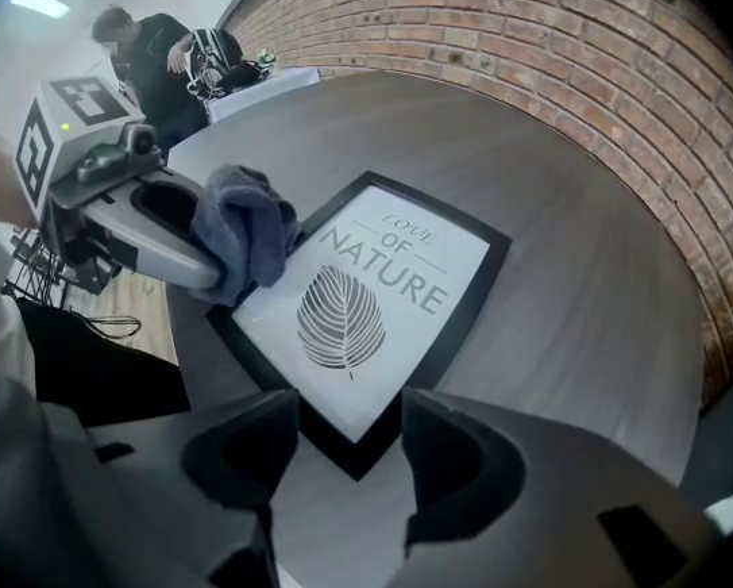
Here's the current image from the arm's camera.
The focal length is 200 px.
Prompt: What's the distance to the cloth at pixel [240, 226] from the camera position? Answer in inches. Answer in a sentence.
Response: The distance from the camera to the cloth at pixel [240, 226] is 3.8 inches.

Prompt: Camera-to-spot at [347, 439] range? Answer in inches. Answer in a sentence.
Response: The scene depth at the spot at [347, 439] is 4.2 inches.

Prompt: Depth to the spot at [359, 139], please. Answer in inches. Answer in a sentence.
Response: Looking through the camera, the spot at [359, 139] is about 10.1 inches away.

